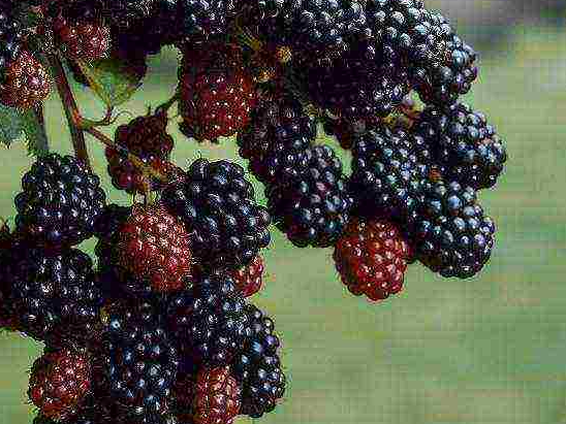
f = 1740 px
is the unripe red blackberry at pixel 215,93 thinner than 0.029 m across yes
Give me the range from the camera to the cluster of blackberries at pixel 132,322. 14.4 in or so.
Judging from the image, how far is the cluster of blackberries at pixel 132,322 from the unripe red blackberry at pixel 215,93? They're about 2.0 in apart.
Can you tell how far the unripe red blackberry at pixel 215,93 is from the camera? 14.2 in, roughly.
